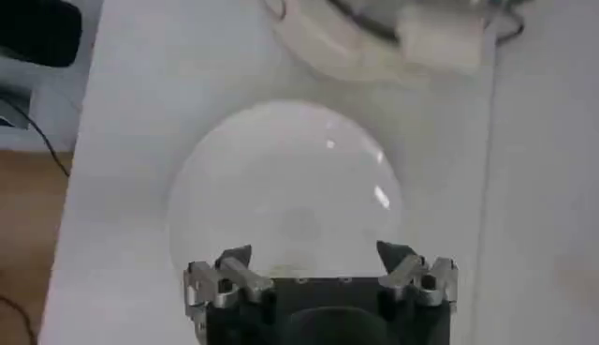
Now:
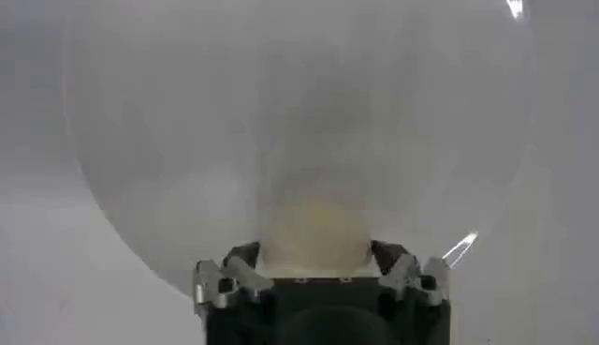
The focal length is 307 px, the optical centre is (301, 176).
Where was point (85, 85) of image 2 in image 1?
[179, 204]
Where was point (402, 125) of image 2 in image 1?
[336, 235]
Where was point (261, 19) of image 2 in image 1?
[268, 177]
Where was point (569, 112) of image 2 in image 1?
[426, 234]
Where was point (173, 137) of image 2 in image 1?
[215, 232]
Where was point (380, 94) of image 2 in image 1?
[325, 218]
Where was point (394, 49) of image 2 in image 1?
[333, 196]
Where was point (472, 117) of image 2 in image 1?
[372, 234]
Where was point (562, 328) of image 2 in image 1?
out of view
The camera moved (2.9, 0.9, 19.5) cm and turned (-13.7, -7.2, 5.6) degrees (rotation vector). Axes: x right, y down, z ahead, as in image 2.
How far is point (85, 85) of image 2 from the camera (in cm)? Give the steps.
Match in image 1: (179, 204)
Lens distortion: small
Without the rotation = (179, 204) rotated by (13.7, 7.2, -5.6) degrees = (221, 140)
Shift in x = 221 − 85 = 136 px
Pixels from centre = 221 − 301 = -80 px
Depth = (focal length × move right − pixels from centre × move ahead) / shift = (307 × 2.9 − (-80) × 19.5) / 136 = (890.3 − (-1560)) / 136 = 2450.3 / 136 = 18.0 cm
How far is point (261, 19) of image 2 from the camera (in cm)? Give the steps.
Match in image 1: (268, 177)
Lens distortion: small
Without the rotation = (268, 177) rotated by (13.7, 7.2, -5.6) degrees = (303, 104)
Shift in y = 104 − 19 = 85 px
Pixels from centre = 104 − 176 = -72 px
Depth = (focal length × move down − pixels from centre × move ahead) / shift = (307 × 0.9 − (-72) × 19.5) / 85 = (276.3 − (-1404)) / 85 = 1680.3 / 85 = 19.8 cm
